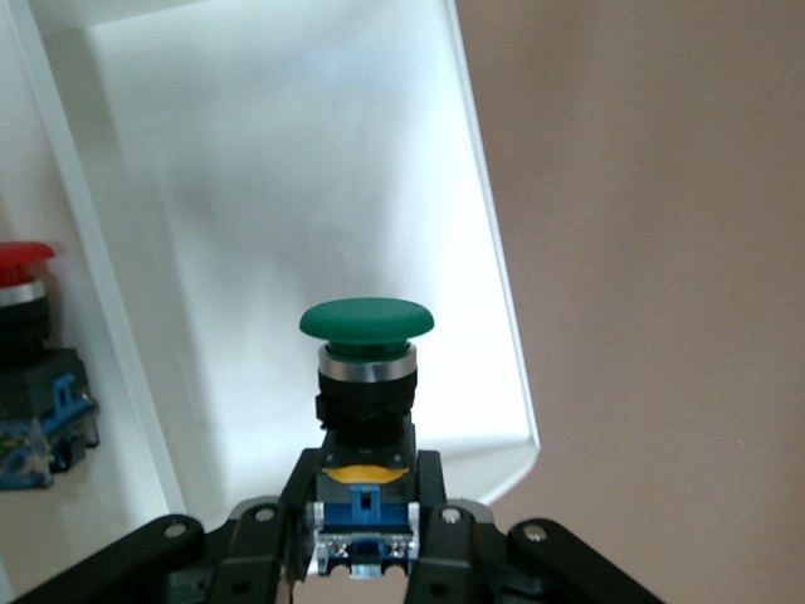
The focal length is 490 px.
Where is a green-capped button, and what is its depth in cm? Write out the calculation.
Pixel: (361, 327)
Edges: (301, 329), (430, 329)
Size in pixels = 430 - 301 = 129 px
Physical size ≈ 3.9 cm
Depth = focal length × physical size / size in pixels = 490 × 3.9 / 129 = 14.8 cm
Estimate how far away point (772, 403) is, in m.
0.340
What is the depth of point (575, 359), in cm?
33.3
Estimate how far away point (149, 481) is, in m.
0.192
